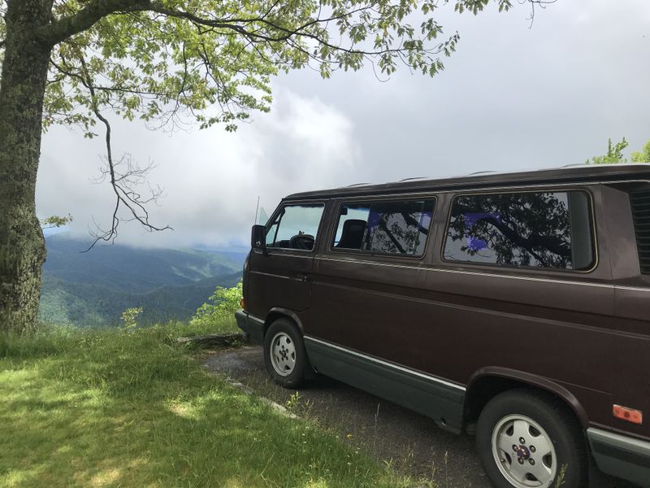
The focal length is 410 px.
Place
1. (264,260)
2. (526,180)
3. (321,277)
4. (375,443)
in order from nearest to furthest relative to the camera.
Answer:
1. (526,180)
2. (375,443)
3. (321,277)
4. (264,260)

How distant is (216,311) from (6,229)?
8.66 m

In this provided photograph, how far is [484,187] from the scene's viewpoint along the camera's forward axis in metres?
3.07

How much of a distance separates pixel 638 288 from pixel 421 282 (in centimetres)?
141

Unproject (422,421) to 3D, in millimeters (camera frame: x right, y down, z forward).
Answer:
(969, 1757, 4094)

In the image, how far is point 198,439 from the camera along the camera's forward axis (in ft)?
10.8

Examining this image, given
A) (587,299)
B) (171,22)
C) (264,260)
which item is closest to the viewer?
(587,299)

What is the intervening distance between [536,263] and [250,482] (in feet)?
7.83

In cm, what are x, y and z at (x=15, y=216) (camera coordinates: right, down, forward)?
(-465, -41, 620)

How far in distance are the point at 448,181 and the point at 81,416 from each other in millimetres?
3829

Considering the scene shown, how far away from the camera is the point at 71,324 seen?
7.42m

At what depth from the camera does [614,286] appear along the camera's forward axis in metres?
2.33

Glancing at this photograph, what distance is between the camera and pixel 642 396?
218 centimetres

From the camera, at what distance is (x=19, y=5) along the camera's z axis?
644cm

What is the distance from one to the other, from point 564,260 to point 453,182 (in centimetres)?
102

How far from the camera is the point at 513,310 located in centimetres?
274

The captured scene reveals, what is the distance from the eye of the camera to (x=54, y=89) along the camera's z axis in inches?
485

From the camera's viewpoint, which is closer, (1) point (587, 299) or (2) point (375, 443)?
(1) point (587, 299)

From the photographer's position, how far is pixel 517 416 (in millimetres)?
2705

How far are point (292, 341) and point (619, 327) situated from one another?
3.22 m

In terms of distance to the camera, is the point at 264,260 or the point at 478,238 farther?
the point at 264,260

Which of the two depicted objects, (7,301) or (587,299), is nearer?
(587,299)

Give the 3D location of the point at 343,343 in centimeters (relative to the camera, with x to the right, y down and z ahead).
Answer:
(18, 97, 402)
